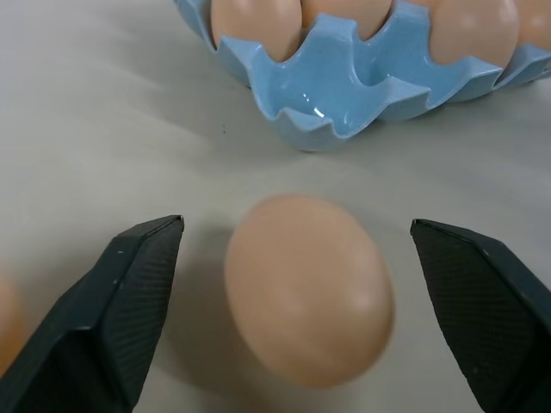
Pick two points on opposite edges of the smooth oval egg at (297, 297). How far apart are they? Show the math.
True size ≈ 3.8 cm
Edge pixels: (242, 337), (374, 243)
Size in the image = √((374 − 242)² + (337 − 243)²) = 162 px
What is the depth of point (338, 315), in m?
0.069
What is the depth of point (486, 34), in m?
0.147
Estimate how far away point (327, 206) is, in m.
0.090
